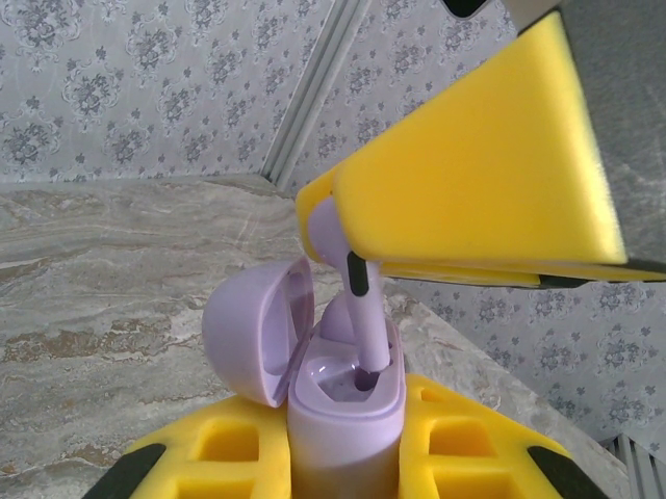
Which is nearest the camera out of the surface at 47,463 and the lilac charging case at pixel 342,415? lilac charging case at pixel 342,415
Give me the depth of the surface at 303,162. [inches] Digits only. 31.5
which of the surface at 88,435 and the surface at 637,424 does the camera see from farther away surface at 637,424
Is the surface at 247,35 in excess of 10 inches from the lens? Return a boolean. true
